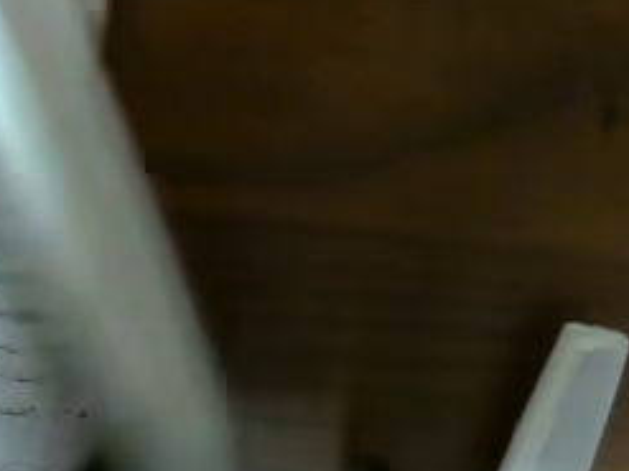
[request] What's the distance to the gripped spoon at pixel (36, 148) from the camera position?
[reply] About 0.082 m.
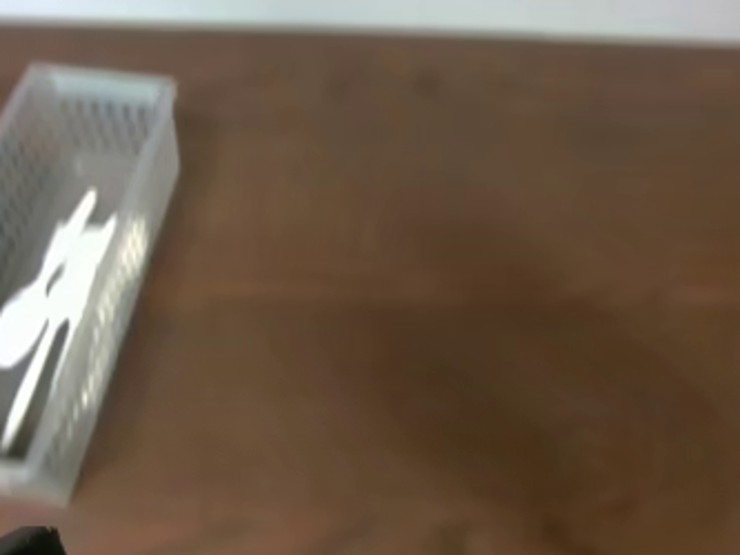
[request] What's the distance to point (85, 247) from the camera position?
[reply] About 0.608 m.
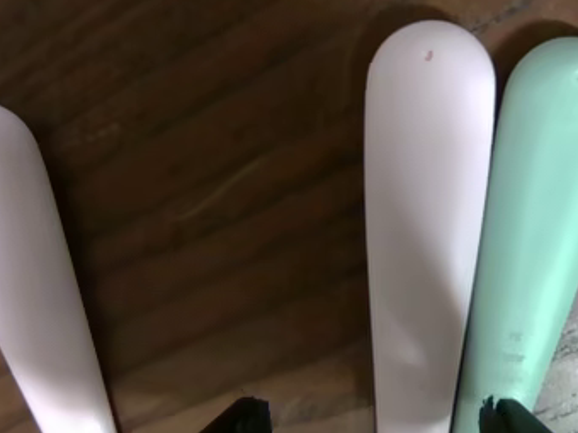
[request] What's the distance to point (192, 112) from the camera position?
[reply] About 0.106 m.
